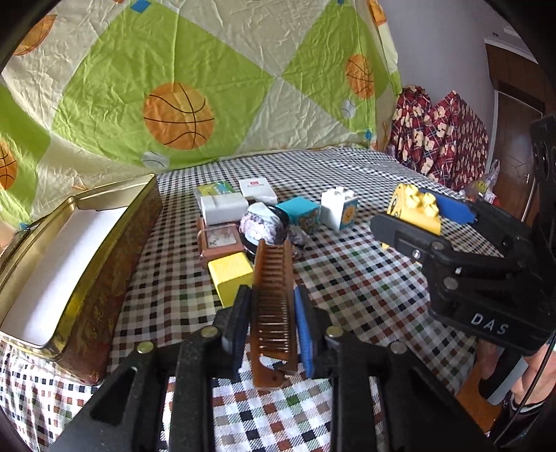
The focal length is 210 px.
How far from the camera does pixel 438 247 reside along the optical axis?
0.080 metres

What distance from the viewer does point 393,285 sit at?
165mm

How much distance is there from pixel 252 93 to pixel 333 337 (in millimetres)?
506

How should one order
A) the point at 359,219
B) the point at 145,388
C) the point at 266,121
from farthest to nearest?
1. the point at 266,121
2. the point at 359,219
3. the point at 145,388

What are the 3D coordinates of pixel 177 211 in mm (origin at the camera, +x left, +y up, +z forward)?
(136, 38, 283)

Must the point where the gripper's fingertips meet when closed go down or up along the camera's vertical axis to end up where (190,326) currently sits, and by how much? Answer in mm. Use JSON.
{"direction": "down", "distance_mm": 28}

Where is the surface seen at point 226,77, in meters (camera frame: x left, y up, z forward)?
(0.099, 0.353, 0.362)

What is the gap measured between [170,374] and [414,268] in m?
0.220

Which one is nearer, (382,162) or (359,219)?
(359,219)

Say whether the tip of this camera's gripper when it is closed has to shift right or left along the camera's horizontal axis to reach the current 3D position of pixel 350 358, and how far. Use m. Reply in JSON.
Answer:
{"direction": "right", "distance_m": 0.027}

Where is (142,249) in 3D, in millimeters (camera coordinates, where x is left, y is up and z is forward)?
(146, -13, 207)

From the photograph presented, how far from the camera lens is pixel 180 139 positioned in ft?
1.294

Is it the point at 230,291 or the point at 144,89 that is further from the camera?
the point at 144,89

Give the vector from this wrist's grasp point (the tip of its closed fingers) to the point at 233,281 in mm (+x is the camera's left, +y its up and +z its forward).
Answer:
(26, 5, 9)

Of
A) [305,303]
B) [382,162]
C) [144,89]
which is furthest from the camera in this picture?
[382,162]

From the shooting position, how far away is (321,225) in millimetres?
247

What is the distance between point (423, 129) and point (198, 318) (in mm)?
968

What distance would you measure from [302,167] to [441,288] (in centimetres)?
41.3

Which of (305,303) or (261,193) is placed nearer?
(305,303)

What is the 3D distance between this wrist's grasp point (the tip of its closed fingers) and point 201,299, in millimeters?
63

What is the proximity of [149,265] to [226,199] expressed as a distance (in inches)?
4.24

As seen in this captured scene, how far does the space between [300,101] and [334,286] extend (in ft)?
1.632

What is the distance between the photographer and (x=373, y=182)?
0.384 metres

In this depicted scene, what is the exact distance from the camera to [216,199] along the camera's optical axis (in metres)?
0.221

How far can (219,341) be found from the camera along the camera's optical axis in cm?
7.4

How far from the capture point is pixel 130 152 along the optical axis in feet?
1.192

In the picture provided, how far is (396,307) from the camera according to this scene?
14.5 cm
